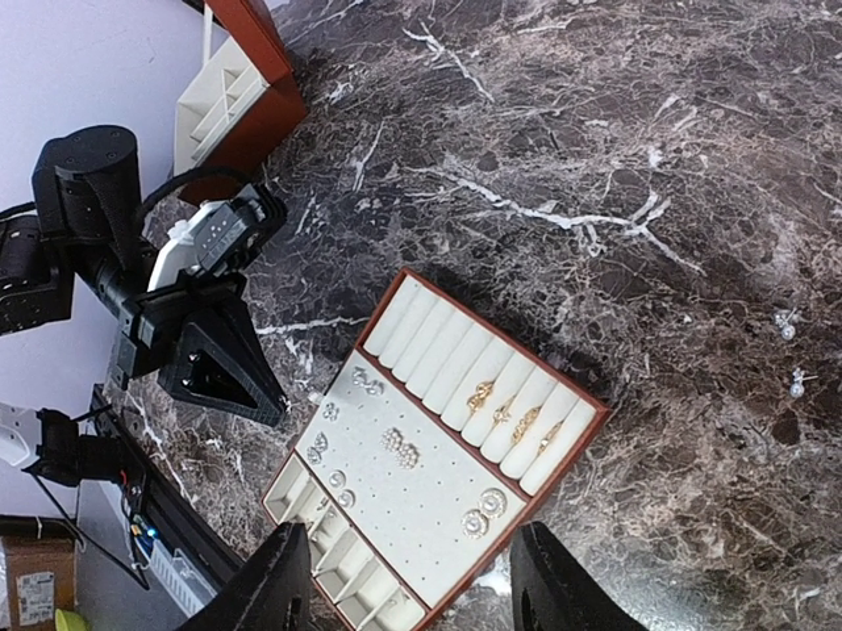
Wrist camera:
<question>How far to go forward till I'm level with the cream tray near x=442, y=433?</question>
<answer>5.2 in</answer>
<question>Side offset from my fingertips to the cream tray near x=442, y=433?</question>
<answer>Right: 0.7 in</answer>
